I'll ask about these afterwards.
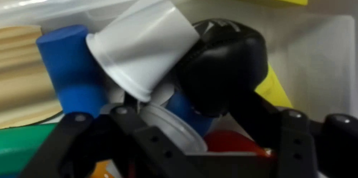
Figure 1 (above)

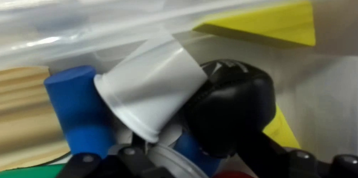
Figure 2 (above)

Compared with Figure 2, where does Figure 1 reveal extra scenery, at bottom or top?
bottom

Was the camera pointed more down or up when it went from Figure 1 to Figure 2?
up

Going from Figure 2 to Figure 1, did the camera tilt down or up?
down

